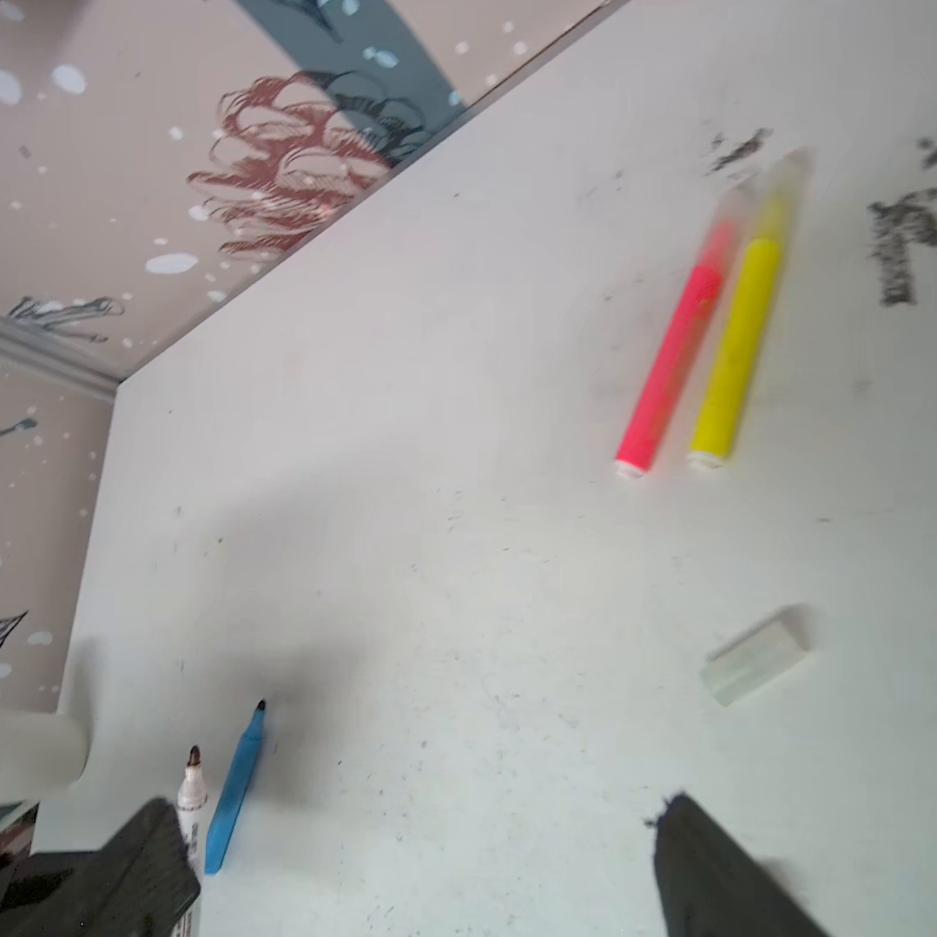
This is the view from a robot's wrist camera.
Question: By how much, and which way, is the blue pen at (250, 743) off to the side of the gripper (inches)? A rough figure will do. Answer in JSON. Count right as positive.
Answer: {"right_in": -5}

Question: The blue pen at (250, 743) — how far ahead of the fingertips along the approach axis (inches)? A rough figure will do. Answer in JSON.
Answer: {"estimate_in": 9}

